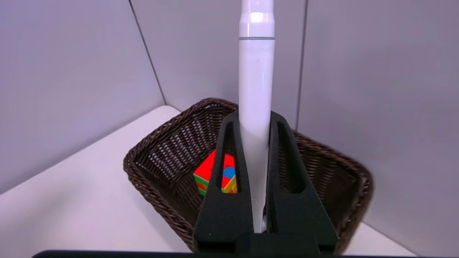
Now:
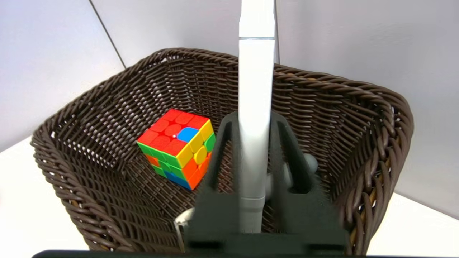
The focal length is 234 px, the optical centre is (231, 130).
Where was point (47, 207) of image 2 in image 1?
[114, 209]
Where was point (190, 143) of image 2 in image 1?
[232, 179]
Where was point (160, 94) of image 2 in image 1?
[201, 132]
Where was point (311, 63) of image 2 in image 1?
[318, 136]
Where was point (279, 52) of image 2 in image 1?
[298, 124]
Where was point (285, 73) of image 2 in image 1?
[301, 139]
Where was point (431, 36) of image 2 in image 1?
[388, 144]
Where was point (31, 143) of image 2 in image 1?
[124, 169]
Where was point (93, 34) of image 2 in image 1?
[143, 67]
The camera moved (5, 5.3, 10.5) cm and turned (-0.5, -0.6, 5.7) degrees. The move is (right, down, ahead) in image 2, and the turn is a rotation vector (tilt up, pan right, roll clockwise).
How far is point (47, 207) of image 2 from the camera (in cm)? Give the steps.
In image 1: (114, 209)
Lens distortion: small
Without the rotation = (114, 209) rotated by (0.5, 0.6, -5.7) degrees = (126, 217)
Disparity in x = 126 - 47 = 79 px
Pixels from centre = 126 - 231 = -105 px
Depth = (focal length · move right - pixels from centre · move ahead) / disparity = (234 · 5 - (-105) · 10.5) / 79 = (1170 - (-1102.5)) / 79 = 2272.5 / 79 = 28.8 cm
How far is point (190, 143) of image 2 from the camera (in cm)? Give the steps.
In image 1: (232, 179)
Lens distortion: small
Without the rotation = (232, 179) rotated by (0.5, 0.6, -5.7) degrees = (239, 176)
Disparity in x = 239 - 190 = 49 px
Pixels from centre = 239 - 231 = 8 px
Depth = (focal length · move right - pixels from centre · move ahead) / disparity = (234 · 5 - 8 · 10.5) / 49 = (1170 - 84) / 49 = 1086 / 49 = 22.2 cm
